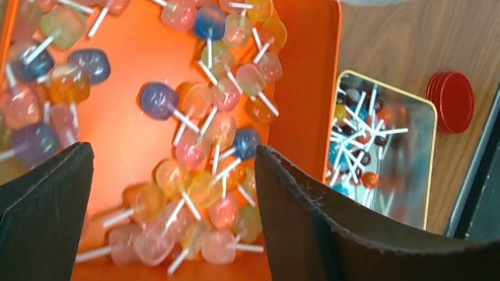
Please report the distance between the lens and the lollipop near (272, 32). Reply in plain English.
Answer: The z-distance from the camera to the lollipop near (272, 32) is 28.0cm.
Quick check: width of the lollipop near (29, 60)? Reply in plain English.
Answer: The lollipop near (29, 60) measures 1.9cm across.
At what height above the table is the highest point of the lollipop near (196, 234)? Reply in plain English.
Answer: Measured up from the table, the highest point of the lollipop near (196, 234) is at 2.2cm.
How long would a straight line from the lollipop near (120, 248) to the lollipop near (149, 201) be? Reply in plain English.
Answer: Straight-line distance, the lollipop near (120, 248) to the lollipop near (149, 201): 3.0cm.
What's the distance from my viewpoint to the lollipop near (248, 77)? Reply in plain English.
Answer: The lollipop near (248, 77) has a depth from the camera of 26.9cm.
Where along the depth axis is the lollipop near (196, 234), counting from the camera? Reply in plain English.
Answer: From the lens, the lollipop near (196, 234) is about 24.3cm away.
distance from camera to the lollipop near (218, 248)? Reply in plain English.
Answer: The range from the camera to the lollipop near (218, 248) is 25.2cm.
